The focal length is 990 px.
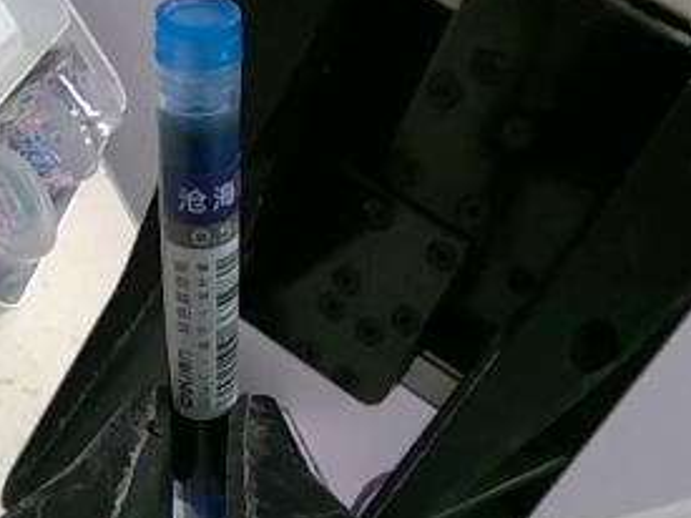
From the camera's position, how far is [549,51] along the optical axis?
0.562ft

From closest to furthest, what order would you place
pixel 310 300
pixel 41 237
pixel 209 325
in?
pixel 209 325, pixel 310 300, pixel 41 237

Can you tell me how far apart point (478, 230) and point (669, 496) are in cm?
66.2

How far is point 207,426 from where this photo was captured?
5.47 inches

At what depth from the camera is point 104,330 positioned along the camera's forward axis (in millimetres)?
170

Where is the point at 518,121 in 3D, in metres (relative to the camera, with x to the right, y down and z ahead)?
(0.030, -0.024, 0.178)

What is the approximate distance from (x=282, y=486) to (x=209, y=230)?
0.034m

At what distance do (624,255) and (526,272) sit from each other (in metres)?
0.030

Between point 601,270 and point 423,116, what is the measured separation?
45 millimetres

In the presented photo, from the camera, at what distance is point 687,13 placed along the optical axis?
0.563 ft

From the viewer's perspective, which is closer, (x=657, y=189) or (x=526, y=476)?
(x=657, y=189)

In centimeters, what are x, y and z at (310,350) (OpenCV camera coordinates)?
(-0.8, 2.1, 22.1)

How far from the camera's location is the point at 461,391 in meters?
0.168

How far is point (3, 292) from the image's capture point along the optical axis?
444mm

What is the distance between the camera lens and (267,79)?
17.8 centimetres

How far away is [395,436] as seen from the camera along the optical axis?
0.824 meters

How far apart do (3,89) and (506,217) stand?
1.538 ft

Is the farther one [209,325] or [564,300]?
[564,300]

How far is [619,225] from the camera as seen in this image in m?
0.162

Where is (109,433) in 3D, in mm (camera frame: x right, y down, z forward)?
(-29, 22, 119)

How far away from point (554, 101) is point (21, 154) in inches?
15.67

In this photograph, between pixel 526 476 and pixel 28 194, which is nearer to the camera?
pixel 526 476

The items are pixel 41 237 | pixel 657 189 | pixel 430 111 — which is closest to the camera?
pixel 657 189
